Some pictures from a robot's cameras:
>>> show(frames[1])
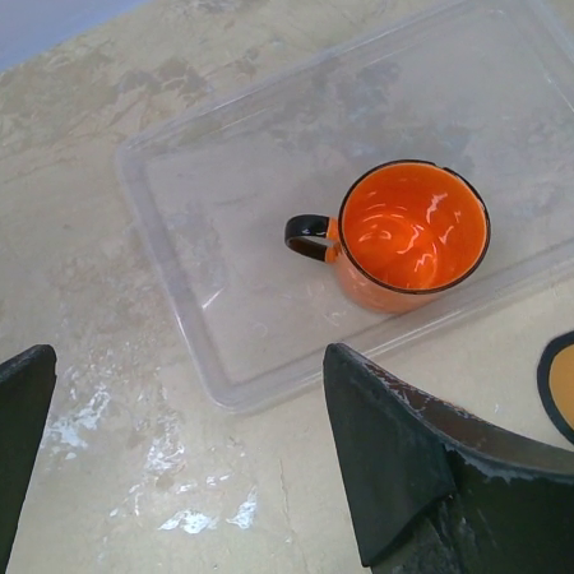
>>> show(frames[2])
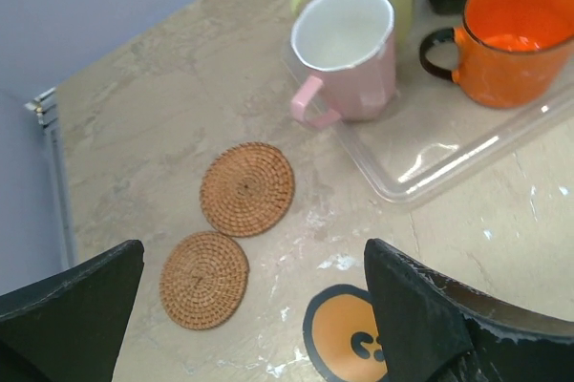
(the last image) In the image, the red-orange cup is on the right.
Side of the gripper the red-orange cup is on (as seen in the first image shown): right
